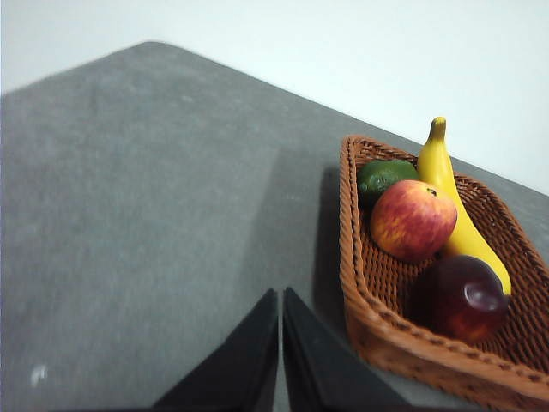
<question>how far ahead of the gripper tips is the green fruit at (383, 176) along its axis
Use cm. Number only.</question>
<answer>27.1</answer>
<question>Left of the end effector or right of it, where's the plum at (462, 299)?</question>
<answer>right</answer>
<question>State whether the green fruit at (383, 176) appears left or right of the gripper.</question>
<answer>right</answer>
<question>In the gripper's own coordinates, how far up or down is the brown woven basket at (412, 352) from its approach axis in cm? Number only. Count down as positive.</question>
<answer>7.8</answer>
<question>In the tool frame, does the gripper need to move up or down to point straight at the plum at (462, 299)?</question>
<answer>down</answer>
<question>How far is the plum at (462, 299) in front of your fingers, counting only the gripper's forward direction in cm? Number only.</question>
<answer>11.4</answer>
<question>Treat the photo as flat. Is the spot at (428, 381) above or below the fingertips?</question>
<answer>below</answer>
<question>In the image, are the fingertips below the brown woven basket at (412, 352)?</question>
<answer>no</answer>
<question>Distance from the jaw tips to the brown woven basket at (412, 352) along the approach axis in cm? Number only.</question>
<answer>6.6</answer>
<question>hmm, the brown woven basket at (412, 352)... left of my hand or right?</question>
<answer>right</answer>
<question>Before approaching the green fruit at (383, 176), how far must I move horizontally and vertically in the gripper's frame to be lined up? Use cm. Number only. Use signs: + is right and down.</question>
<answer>[10.2, 3.7]</answer>
